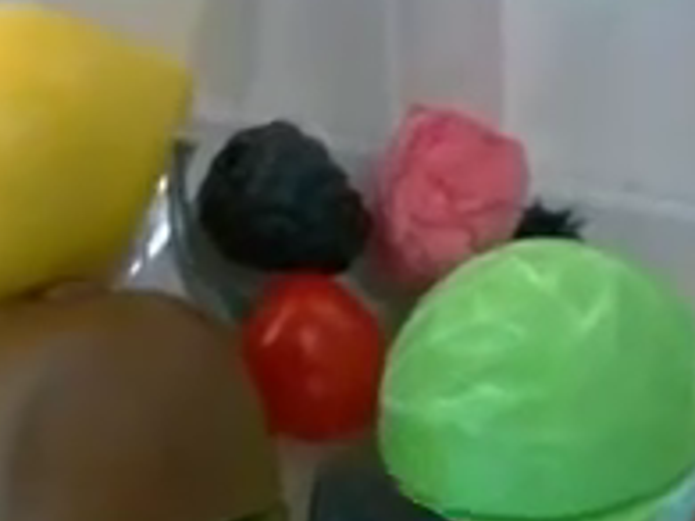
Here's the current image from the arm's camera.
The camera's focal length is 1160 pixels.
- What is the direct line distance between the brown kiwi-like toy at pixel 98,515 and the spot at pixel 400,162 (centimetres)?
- about 7.7 cm
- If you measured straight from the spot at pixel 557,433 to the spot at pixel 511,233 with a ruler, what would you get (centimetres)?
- about 4.3 cm
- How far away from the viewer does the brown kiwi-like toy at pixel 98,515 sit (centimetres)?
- about 13.8 cm
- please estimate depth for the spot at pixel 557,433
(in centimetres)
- about 15.7 cm
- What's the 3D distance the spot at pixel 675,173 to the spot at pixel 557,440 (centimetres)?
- about 7.6 cm
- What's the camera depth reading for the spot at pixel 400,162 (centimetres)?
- about 18.7 cm
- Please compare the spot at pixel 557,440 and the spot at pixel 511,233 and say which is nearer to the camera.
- the spot at pixel 557,440
